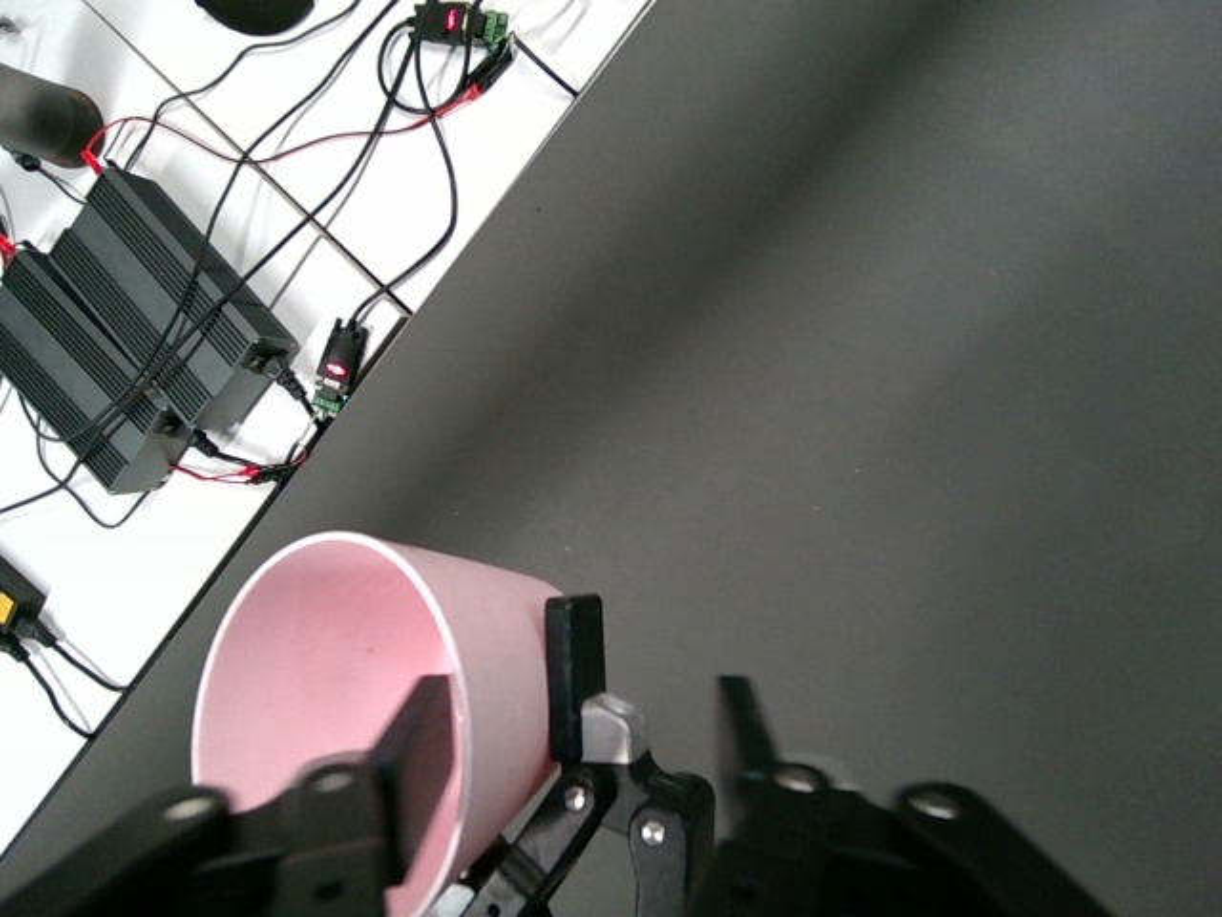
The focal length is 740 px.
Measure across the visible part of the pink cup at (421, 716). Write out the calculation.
True size ≈ 7.8 cm
Edges: (239, 592), (531, 792)
Size in pixels = √((531 − 239)² + (792 − 592)²) = 354 px
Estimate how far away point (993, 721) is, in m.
0.551
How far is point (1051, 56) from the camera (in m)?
0.518
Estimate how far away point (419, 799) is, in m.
0.136
